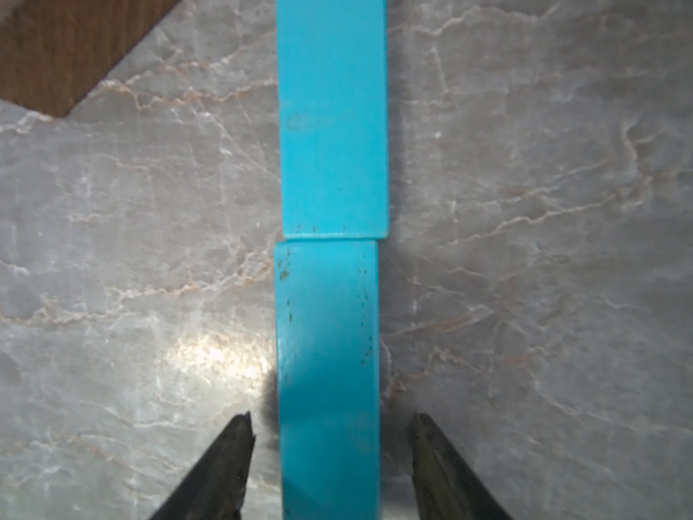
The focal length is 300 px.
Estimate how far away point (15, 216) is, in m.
0.114
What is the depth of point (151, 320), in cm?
10.9
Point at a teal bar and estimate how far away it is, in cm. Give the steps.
Pixel: (327, 310)
Endpoints: (278, 391), (378, 389)
Apparent span = √((378 − 278)² + (391 − 389)²) = 100 px
True span ≈ 2.7 cm
Distance = focal length × true span / apparent span = 300 × 2.7 / 100 = 8.1 cm
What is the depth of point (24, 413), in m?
0.120
